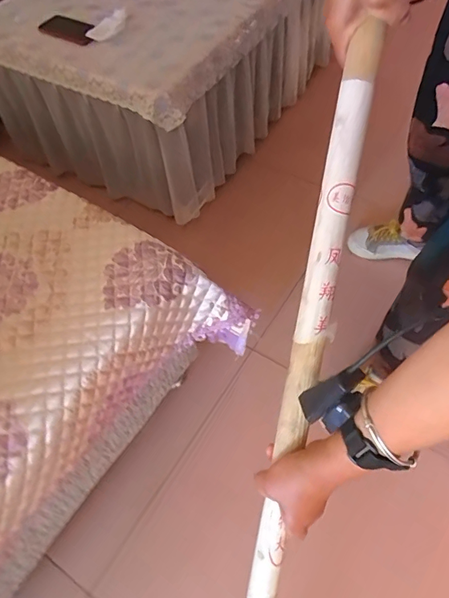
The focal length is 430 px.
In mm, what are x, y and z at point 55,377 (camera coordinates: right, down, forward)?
(-235, 110, 595)

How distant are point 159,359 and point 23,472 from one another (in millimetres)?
254

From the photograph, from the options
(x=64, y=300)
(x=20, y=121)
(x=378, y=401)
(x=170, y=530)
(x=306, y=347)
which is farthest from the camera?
(x=20, y=121)

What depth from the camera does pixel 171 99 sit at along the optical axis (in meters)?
0.945

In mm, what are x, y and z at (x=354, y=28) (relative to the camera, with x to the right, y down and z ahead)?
(124, -260, 411)

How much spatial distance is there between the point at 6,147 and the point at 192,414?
992 millimetres

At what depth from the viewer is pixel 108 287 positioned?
667 mm

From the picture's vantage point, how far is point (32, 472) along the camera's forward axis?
1.856 feet

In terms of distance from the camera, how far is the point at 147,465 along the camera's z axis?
0.926 metres

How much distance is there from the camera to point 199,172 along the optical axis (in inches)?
46.92

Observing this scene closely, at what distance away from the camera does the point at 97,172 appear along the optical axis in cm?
129.1

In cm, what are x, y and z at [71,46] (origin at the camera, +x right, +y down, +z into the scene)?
(-36.1, -59.5, 101.0)

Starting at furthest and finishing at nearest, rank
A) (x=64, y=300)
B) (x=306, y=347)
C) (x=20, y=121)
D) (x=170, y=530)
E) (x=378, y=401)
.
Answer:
(x=20, y=121)
(x=170, y=530)
(x=64, y=300)
(x=306, y=347)
(x=378, y=401)

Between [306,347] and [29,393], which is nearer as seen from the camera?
[306,347]

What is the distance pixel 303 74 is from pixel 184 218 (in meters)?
0.690

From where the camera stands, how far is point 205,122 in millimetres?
1113

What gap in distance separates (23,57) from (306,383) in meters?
1.050

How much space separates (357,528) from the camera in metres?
0.877

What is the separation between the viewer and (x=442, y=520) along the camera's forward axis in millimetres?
866

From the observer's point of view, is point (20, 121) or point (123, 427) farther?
point (20, 121)

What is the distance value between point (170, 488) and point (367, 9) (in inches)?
34.56

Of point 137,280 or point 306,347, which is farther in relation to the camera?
point 137,280

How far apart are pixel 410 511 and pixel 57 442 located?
2.371ft
